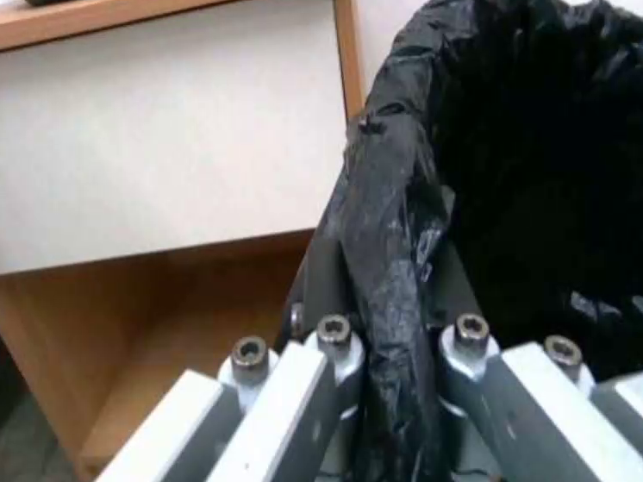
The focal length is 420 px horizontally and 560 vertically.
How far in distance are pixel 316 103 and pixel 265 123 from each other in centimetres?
4.2

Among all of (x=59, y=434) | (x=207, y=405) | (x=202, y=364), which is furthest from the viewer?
(x=202, y=364)

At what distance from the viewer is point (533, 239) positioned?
0.678 ft

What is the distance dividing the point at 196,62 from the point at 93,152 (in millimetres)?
113

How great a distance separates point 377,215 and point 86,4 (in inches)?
10.86

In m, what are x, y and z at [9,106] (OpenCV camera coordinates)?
(-0.246, -0.080, 0.333)

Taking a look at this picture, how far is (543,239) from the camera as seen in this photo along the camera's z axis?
8.13 inches

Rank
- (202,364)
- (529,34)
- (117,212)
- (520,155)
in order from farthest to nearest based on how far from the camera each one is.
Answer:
(202,364), (117,212), (520,155), (529,34)

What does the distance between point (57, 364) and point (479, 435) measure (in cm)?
54.1

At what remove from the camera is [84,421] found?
53.5 cm

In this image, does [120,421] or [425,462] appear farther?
[120,421]

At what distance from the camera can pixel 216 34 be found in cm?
29.6

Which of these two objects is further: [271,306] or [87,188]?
[271,306]

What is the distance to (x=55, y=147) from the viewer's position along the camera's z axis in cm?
34.6

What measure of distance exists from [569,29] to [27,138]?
38.6cm

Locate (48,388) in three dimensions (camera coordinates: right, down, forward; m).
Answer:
(-0.312, 0.126, 0.485)

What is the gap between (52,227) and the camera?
38.2 cm

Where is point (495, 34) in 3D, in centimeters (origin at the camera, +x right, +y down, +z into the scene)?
(6.4, -5.7, 15.1)

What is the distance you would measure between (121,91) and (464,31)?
270 mm

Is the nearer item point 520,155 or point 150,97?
point 520,155

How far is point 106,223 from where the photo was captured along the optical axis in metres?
0.376

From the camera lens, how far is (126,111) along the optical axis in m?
0.327

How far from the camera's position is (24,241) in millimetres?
391
